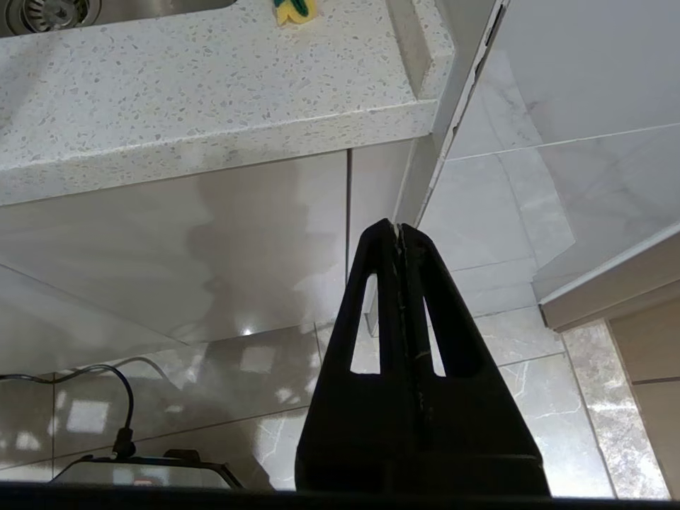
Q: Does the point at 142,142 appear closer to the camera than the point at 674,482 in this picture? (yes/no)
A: Yes
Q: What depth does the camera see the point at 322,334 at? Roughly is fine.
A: 1.08 meters or so.
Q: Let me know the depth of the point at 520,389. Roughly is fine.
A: Around 1.07 meters.
